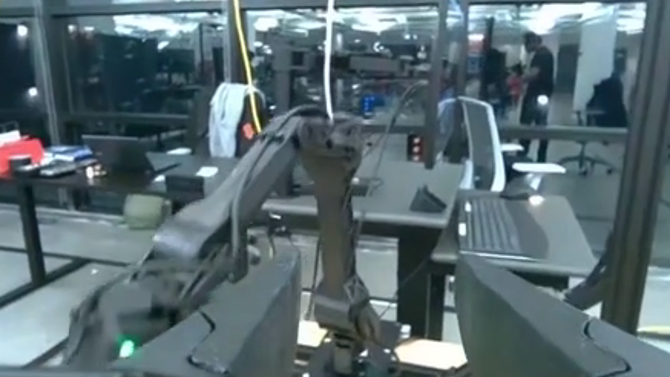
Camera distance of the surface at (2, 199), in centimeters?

452.6

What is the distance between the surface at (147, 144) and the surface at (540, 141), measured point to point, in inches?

102.1

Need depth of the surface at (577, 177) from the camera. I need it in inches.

136.4

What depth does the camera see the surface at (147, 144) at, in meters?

2.410

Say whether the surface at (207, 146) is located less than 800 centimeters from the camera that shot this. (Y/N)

Y

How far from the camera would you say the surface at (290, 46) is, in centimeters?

121.4

